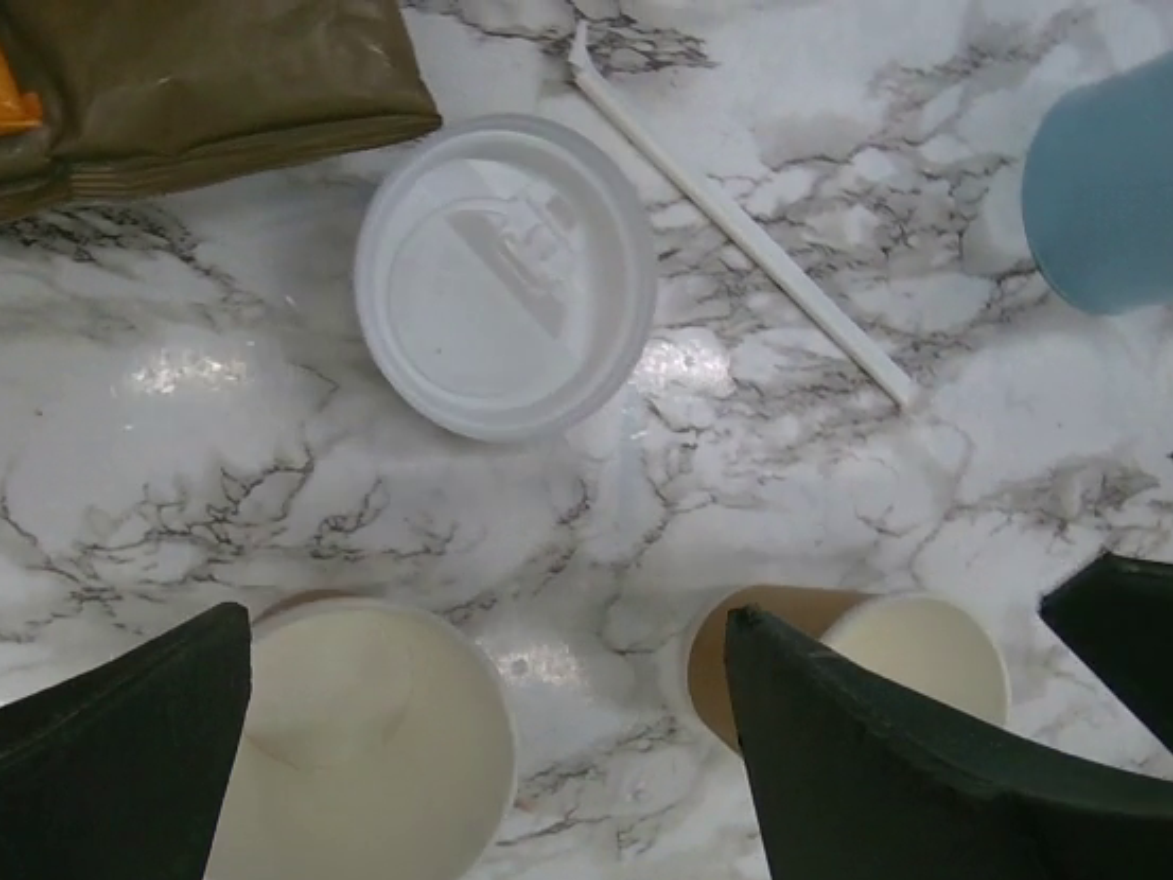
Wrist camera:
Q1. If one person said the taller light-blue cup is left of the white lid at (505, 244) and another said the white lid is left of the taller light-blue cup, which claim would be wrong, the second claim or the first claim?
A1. the first claim

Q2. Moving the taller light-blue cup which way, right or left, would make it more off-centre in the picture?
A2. right

